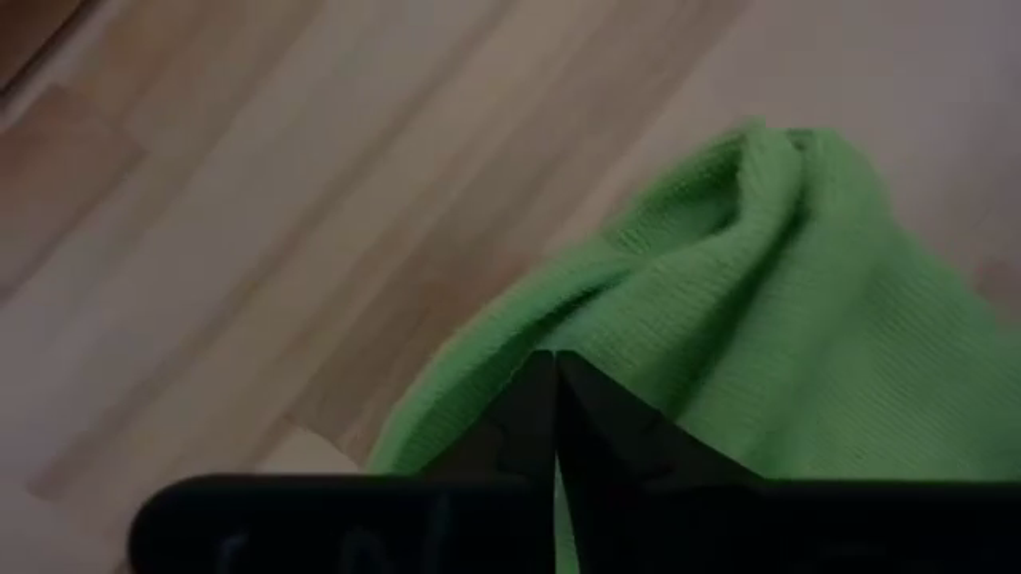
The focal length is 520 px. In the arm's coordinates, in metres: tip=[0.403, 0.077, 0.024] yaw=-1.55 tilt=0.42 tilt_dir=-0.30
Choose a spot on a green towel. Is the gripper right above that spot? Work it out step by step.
Green towel: at (640, 345)
Where the gripper would land: (536, 368)
Offset right in the image ≈ 0.019 m
Offset up in the image ≈ 0.008 m
Image right, in the arm's axes = (cos(yaw), sin(yaw)) = (cos(-1.55), sin(-1.55)) = (0.021, -1.000)
Image up, in the arm's axes = (-sin(yaw), cos(yaw)) = (1.000, 0.021)
Move = offset right × image right + offset up × image up = 0.019 × (0.021, -1.000) + 0.008 × (1.000, 0.021) = (0.008, -0.019) m
Target = tip + move = (0.403, 0.077) + (0.008, -0.019) = (0.411, 0.058) m
Distance to move = √(0.008² + (-0.019)²) = 0.021 m
Lined up (within 0.02 m)? 0.021 ≥ 0.02, so no
